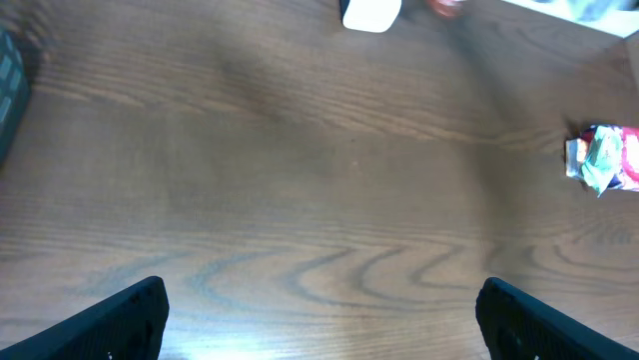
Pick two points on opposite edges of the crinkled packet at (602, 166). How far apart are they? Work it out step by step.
Actual size ≈ 13.6 cm
Edges: (602, 125), (602, 193)
Size in pixels = 193 - 125 = 68 px
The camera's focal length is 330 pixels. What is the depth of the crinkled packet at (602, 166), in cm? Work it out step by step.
Depth = focal length · actual size / size in pixels = 330 · 13.6 / 68 = 66.0 cm
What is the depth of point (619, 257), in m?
0.640
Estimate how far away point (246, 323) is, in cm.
39.6
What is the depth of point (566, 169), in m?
0.647
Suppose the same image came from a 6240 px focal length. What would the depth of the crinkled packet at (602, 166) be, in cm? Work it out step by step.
Depth = focal length · actual size / size in pixels = 6240 · 13.6 / 68 = 1248.0 cm
